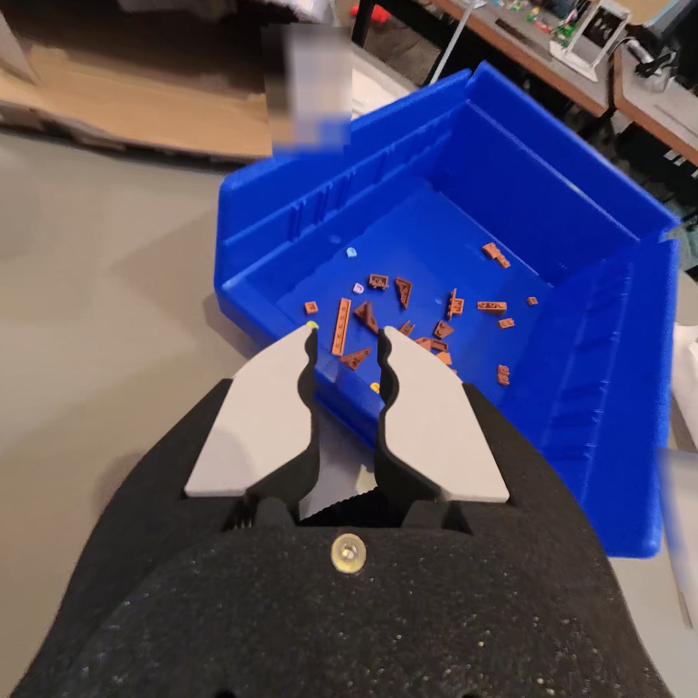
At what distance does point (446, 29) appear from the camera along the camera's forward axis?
1.158m

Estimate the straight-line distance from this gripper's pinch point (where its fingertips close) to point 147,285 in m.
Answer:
0.143

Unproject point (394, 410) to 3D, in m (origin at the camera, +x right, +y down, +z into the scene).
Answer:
(0.013, 0.018, 0.083)

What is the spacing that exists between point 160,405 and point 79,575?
0.133 metres

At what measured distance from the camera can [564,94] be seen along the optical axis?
1086 millimetres

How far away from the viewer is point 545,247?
0.994ft

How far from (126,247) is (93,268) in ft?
0.080

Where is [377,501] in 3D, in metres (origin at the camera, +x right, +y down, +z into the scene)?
(0.017, 0.093, 0.178)

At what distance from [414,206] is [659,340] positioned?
0.743 feet

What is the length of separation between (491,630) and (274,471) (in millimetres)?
46

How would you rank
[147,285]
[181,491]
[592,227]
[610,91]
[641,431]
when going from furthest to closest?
[610,91] > [592,227] > [147,285] > [641,431] > [181,491]

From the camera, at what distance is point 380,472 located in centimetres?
7.5

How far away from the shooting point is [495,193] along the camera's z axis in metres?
0.298

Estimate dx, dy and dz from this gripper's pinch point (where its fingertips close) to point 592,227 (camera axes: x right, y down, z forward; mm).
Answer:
(225, -103, 126)

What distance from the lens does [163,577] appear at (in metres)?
0.046

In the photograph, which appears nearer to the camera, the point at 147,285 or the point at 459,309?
the point at 147,285

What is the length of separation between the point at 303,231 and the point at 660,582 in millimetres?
363

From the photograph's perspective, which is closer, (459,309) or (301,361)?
(301,361)

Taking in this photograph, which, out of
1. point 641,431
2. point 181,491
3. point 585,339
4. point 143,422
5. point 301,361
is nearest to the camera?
point 181,491

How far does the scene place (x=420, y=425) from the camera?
0.079m

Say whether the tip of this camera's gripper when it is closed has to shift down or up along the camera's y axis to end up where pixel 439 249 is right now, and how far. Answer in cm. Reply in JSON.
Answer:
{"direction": "up", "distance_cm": 9.0}

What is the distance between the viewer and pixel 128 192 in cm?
21.4

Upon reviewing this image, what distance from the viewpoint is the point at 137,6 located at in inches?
11.30

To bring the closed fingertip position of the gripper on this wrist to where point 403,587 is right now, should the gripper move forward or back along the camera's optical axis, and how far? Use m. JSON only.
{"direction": "back", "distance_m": 0.098}

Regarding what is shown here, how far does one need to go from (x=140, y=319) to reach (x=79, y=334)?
0.031 m

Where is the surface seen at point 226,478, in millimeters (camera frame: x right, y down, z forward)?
(-27, 29, 65)
